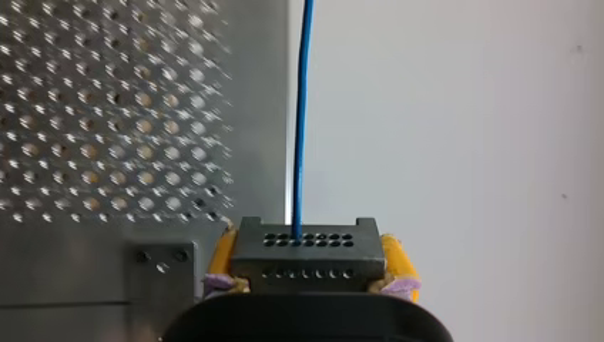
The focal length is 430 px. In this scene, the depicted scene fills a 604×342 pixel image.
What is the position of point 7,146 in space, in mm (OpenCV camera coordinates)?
(-216, -27, 313)

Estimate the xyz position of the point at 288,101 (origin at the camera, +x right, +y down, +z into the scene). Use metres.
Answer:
(-0.013, -0.066, 0.350)

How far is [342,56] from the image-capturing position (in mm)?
377

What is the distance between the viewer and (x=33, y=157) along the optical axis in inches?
12.50

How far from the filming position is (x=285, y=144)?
35.3cm

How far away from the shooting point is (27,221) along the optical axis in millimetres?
322

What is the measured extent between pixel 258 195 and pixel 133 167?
99mm

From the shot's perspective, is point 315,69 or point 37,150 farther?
point 315,69

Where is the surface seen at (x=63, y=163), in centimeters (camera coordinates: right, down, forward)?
(-18.0, -1.5, 32.2)

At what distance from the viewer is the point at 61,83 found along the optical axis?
0.315m

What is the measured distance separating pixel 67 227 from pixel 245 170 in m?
0.141

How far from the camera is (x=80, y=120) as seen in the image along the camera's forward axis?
32.1 centimetres

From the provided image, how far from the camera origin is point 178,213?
0.343m

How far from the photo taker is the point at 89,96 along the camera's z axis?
0.322m

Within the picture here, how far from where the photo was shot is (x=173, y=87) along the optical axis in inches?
12.99

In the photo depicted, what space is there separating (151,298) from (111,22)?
0.698 feet

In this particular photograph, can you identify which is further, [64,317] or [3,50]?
[64,317]

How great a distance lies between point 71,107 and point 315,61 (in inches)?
7.72

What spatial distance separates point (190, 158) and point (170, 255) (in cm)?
7.9

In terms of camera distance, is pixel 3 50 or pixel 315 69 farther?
pixel 315 69

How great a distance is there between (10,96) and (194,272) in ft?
0.611
